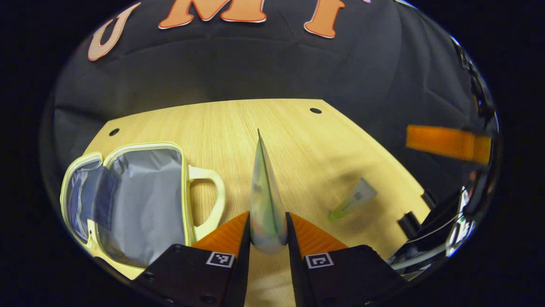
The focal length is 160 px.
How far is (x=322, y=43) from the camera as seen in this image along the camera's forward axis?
46.7cm

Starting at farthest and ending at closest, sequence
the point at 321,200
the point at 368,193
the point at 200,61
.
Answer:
the point at 200,61, the point at 321,200, the point at 368,193

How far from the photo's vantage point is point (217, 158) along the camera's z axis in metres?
0.349

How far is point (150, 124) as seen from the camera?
0.427 meters

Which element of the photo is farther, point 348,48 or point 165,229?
point 348,48

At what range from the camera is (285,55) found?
47.8 cm

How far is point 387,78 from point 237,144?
85.3 cm

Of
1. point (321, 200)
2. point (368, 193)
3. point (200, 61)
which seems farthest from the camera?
point (200, 61)

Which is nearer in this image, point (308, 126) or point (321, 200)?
point (321, 200)

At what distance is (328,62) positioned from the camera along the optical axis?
0.549 m

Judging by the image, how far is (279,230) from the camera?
101mm

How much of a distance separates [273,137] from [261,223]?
1.156 ft

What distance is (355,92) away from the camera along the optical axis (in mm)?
693

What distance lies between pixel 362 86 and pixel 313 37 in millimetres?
405

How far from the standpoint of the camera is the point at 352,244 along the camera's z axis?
0.211 m

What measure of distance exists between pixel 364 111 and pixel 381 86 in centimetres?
20.7

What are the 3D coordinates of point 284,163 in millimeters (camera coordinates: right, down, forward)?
(28, 26, 363)

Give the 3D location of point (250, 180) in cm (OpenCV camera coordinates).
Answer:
(-4.6, 6.5, 31.2)

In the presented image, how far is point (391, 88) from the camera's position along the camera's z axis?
0.572 m

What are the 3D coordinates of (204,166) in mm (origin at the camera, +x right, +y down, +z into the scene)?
(-155, 34, 325)

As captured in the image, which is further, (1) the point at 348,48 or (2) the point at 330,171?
(1) the point at 348,48

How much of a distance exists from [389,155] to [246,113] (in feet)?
1.839

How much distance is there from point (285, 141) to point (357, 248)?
382 millimetres
